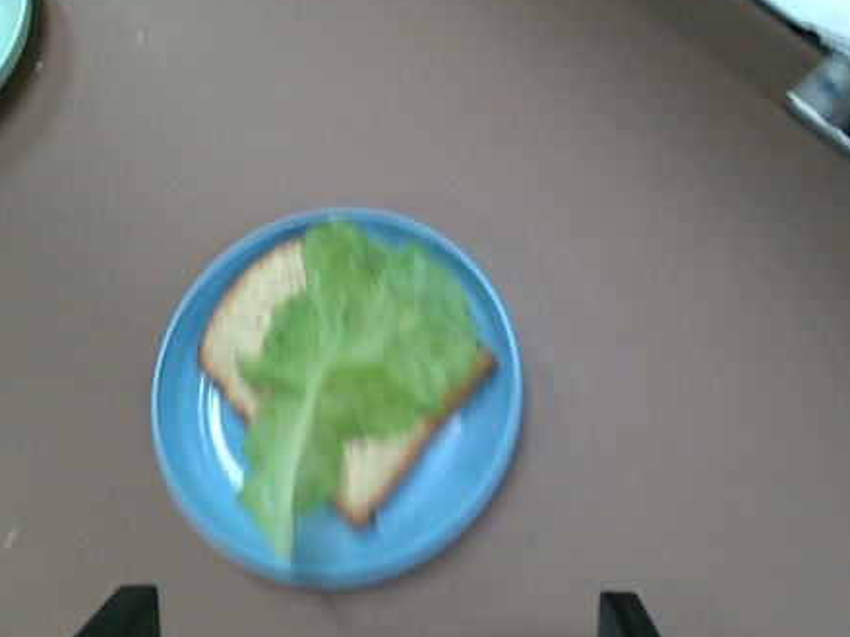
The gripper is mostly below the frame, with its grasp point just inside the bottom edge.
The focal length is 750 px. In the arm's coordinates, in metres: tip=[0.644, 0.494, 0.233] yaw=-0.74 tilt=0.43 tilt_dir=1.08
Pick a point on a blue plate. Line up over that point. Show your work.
Blue plate: at (415, 519)
Going straight down, the gripper lands at: (464, 585)
Offset right in the picture ≈ -0.023 m
Offset up in the picture ≈ 0.033 m
Picture right, in the arm's axes = (cos(yaw), sin(yaw)) = (cos(-0.74), sin(-0.74)) = (0.738, -0.674)
Picture up, in the arm's axes = (-sin(yaw), cos(yaw)) = (0.674, 0.738)
Move = offset right * picture right + offset up * picture up = -0.023 * (0.738, -0.674) + 0.033 * (0.674, 0.738) = (0.005, 0.040) m
New position = tip + move = (0.644, 0.494) + (0.005, 0.040) = (0.649, 0.534) m
Distance to move = sqrt(0.005^2 + 0.040^2) = 0.040 m
Lined up before the move (within 0.02 m)? 0.040 >= 0.02, so no
